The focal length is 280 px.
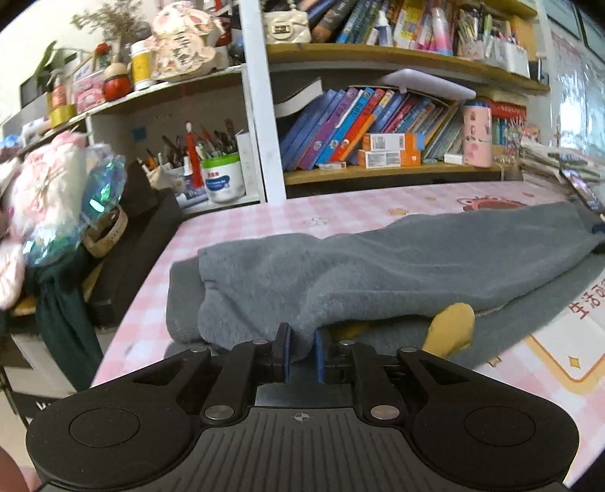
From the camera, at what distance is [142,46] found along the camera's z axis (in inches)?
15.58

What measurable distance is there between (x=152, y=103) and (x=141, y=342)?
0.68 meters

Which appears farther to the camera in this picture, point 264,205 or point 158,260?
point 264,205

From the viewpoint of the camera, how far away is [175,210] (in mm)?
515

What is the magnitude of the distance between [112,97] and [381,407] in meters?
0.70

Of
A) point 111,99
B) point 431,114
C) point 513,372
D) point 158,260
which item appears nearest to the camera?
point 513,372

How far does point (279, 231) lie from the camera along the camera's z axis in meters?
0.42

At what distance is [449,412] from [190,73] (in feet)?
2.01

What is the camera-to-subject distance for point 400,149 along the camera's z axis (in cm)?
57.9

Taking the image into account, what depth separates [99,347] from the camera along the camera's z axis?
0.27 m

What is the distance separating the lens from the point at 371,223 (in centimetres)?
41.1

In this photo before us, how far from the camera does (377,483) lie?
0.04 meters

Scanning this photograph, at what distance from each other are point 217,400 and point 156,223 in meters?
0.44

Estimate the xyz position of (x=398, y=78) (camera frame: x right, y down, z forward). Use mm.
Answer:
(208, -396, 497)

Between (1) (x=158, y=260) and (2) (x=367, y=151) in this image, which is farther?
(2) (x=367, y=151)

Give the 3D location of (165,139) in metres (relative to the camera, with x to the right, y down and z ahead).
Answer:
(-0.344, -0.303, 0.599)

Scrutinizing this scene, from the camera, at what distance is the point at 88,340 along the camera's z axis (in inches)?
10.33

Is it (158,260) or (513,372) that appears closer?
(513,372)

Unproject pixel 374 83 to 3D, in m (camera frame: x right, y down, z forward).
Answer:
(0.174, -0.436, 0.581)

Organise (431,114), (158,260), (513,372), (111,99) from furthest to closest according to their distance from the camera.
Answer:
(431,114) > (111,99) > (158,260) > (513,372)

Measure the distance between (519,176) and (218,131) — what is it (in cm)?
87.7

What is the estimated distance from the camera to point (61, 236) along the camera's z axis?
0.848 ft

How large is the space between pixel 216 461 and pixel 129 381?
0.04m
